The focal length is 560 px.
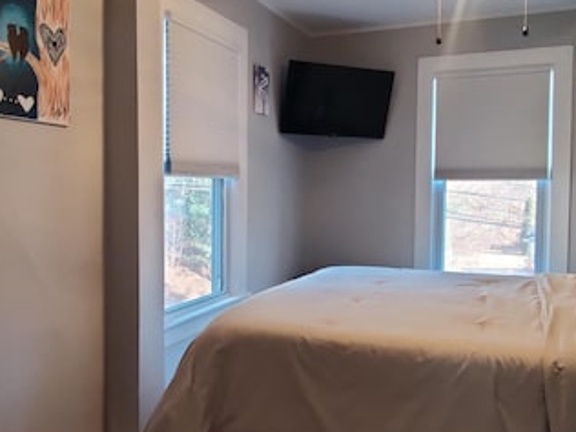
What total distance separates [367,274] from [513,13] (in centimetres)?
228

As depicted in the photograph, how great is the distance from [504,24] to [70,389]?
11.7ft

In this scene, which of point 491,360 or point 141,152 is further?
point 141,152

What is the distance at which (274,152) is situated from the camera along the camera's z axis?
3.99 meters

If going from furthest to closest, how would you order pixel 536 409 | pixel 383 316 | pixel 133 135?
pixel 133 135
pixel 383 316
pixel 536 409

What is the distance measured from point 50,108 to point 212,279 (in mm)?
1578

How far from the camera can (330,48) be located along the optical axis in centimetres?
441

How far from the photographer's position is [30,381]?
2.05m

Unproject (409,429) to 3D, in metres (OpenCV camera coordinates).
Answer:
(0.33, 0.58, 1.55)

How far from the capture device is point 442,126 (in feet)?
13.7

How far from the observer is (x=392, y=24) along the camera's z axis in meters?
4.21

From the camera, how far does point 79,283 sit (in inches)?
90.2

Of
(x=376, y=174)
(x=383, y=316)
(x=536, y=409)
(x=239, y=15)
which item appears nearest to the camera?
(x=536, y=409)

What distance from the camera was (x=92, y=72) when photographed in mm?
2330

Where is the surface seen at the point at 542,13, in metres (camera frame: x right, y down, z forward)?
(1.70, -1.36, 3.87)

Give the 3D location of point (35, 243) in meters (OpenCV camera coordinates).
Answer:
(-0.94, 0.10, 2.07)

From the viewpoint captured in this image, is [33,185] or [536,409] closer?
[536,409]

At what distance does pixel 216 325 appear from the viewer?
182 cm

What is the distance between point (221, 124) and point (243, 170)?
36 centimetres

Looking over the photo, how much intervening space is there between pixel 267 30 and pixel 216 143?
3.58ft

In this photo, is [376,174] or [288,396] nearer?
[288,396]

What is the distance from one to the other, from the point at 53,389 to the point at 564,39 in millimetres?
3712

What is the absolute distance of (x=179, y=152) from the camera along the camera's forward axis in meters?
2.84
